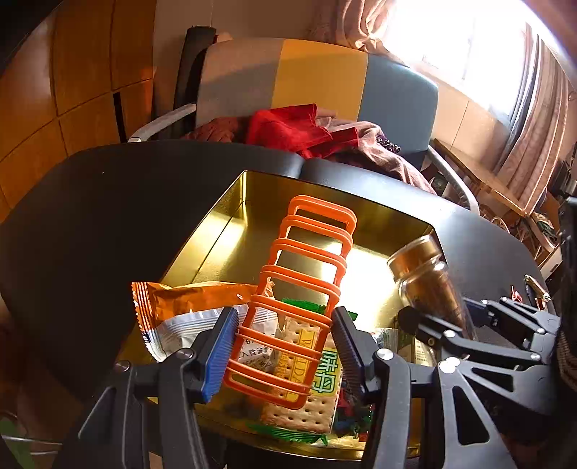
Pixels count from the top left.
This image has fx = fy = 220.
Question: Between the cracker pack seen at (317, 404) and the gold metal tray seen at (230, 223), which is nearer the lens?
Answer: The closer one is the cracker pack.

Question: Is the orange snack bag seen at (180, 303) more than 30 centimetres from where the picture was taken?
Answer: No

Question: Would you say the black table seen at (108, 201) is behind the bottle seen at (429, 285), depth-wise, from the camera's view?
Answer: Yes

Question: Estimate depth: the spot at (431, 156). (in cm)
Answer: Depth: 78.1 centimetres.

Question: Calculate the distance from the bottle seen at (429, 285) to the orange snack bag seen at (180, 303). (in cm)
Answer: Roughly 16.4 centimetres in a straight line.

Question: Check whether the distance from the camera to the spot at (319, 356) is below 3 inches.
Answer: No

